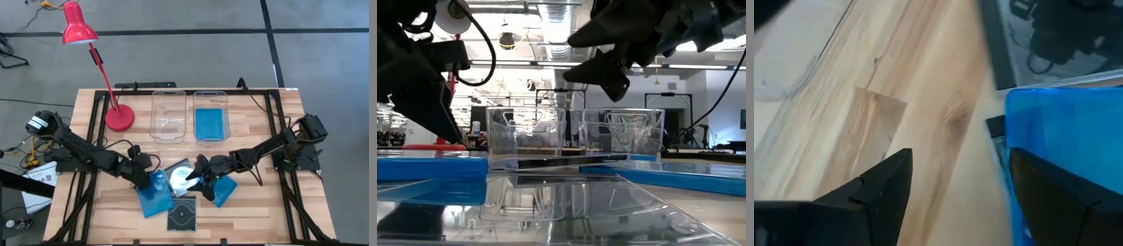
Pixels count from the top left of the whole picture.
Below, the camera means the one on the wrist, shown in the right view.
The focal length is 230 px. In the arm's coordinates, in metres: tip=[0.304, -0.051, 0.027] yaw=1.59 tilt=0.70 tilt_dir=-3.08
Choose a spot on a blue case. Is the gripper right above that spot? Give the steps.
Blue case: at (1090, 145)
Going straight down, the gripper lands at: (959, 170)
Gap right in the picture ≈ 0.073 m
Gap up in the picture ≈ 0.011 m
Picture right, in the arm's axes = (cos(yaw), sin(yaw)) = (cos(1.59), sin(1.59)) = (-0.019, 1.000)
Picture up, in the arm's axes = (-sin(yaw), cos(yaw)) = (-1.000, -0.019)
Move = gap right × picture right + gap up × picture up = 0.073 × (-0.019, 1.000) + 0.011 × (-1.000, -0.019) = (-0.012, 0.073) m
Goal = tip + move = (0.304, -0.051) + (-0.012, 0.073) = (0.292, 0.022) m
Length of the move = √((-0.012)² + 0.073²) = 0.074 m
Lined up (within 0.02 m)? 0.074 ≥ 0.02, so no
